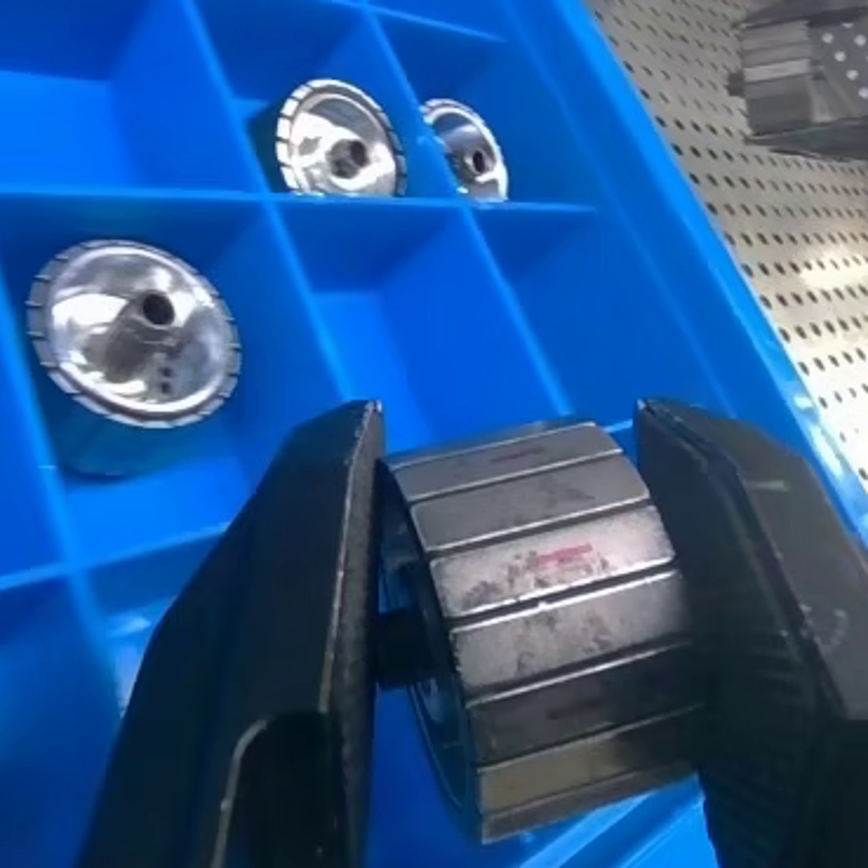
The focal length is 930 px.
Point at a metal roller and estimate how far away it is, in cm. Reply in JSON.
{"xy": [132, 332], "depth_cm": 14.3}
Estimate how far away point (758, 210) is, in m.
0.42
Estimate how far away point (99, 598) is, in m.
0.13
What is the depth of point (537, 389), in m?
0.18
